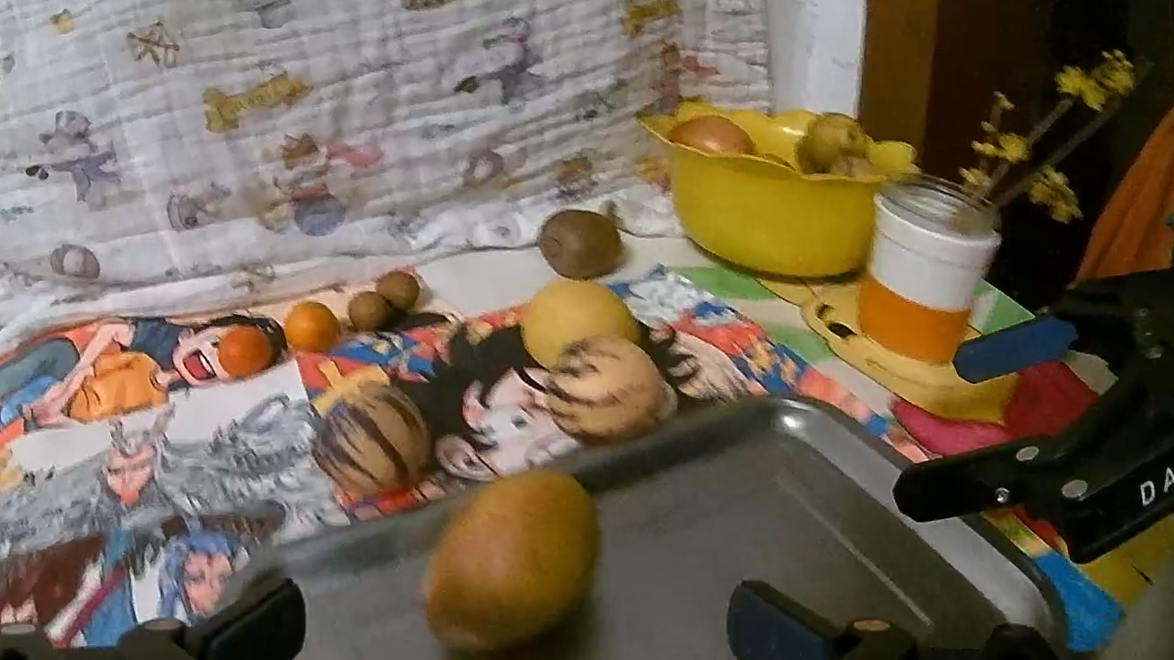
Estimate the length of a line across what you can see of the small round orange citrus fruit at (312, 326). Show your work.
Real span: about 3.7 cm
Endpoints: (282, 326), (340, 326)
Span in the image = 340 - 282 = 58 px
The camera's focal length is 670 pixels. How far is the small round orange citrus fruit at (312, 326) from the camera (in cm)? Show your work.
Distance = focal length * real span / span in the image = 670 * 3.7 / 58 = 42.7 cm
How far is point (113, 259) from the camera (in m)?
0.394
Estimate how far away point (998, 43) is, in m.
0.418
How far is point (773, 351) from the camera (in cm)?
37.0
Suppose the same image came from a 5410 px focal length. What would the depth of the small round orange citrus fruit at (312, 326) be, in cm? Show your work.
Distance = focal length * real span / span in the image = 5410 * 3.7 / 58 = 345.1 cm
